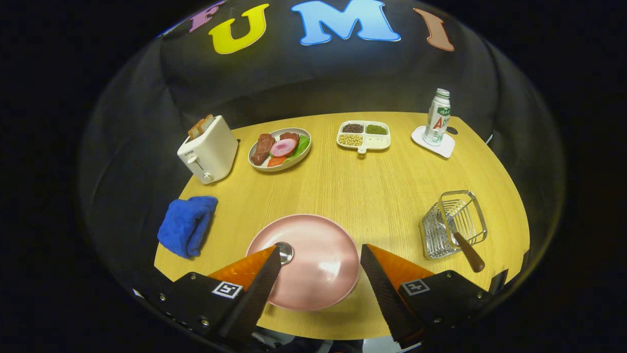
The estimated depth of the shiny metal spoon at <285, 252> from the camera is 26.4 centimetres.
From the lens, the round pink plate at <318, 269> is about 23.5 centimetres away.
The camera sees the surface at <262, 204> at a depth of 36.9 centimetres.
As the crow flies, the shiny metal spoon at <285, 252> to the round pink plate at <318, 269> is 6.9 centimetres.
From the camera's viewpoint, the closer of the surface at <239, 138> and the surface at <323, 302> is the surface at <323, 302>.
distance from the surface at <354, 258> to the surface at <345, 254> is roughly 1.9 centimetres
